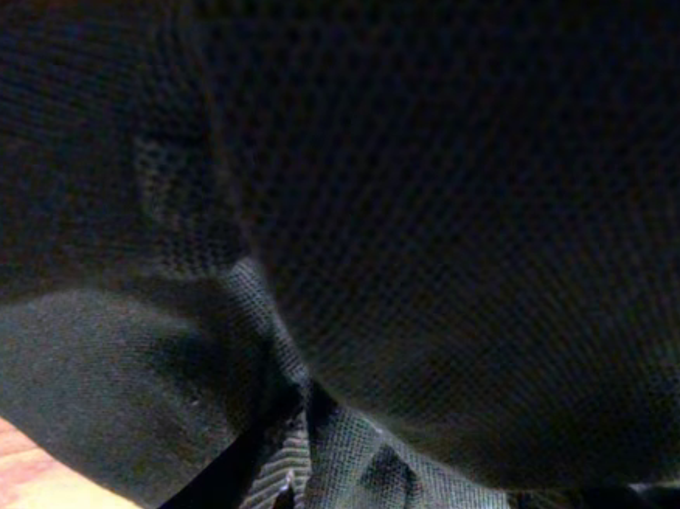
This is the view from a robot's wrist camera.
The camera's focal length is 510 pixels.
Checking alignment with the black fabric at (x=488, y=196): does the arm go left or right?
To center on the black fabric at (x=488, y=196), the arm must translate right.

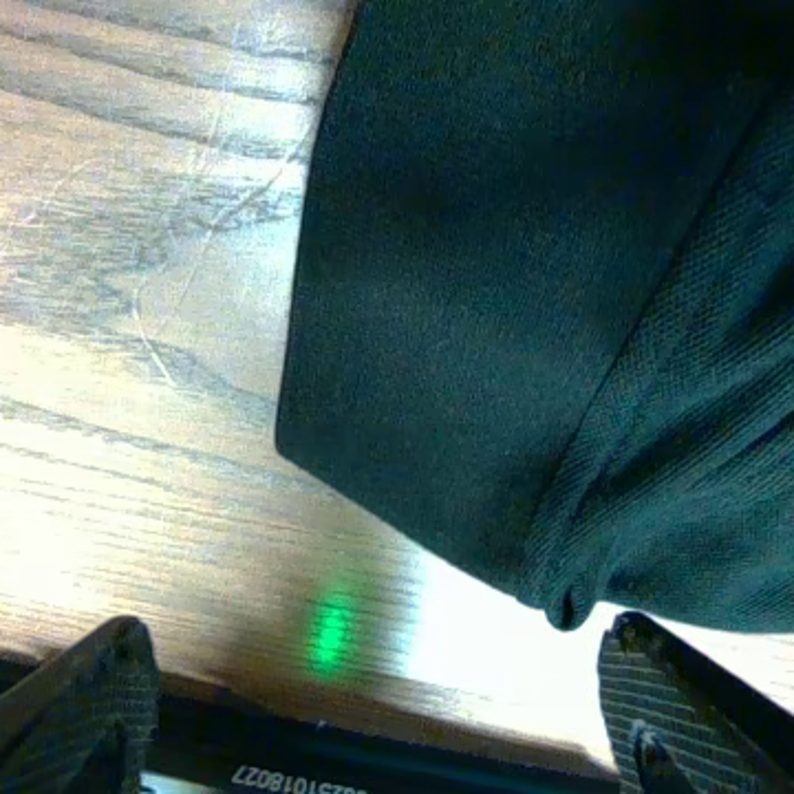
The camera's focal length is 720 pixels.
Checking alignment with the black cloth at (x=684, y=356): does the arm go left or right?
To center on the black cloth at (x=684, y=356), the arm must translate right.

